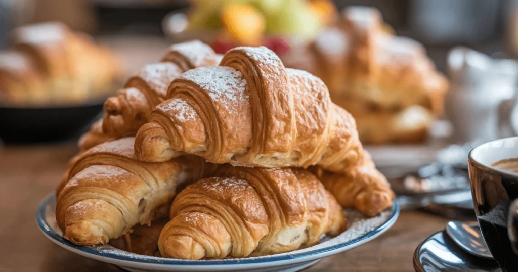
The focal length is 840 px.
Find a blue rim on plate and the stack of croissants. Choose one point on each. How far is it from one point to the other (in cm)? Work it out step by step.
Blue rim on plate: pixel (204, 263), depth: about 49.6 cm
Stack of croissants: pixel (218, 160), depth: about 53.2 cm
Offset across the image: about 6.0 cm
Depth offset = 53.2 - 49.6 = 3.6 cm
Total distance = sqrt(offset across the image^2 + depth offset^2) = sqrt(6.0^2 + 3.6^2) = 7.0 cm
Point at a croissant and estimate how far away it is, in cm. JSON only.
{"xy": [251, 117], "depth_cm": 53.2}
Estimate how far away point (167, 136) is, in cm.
52.4
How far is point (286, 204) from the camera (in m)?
0.534
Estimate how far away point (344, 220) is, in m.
0.590
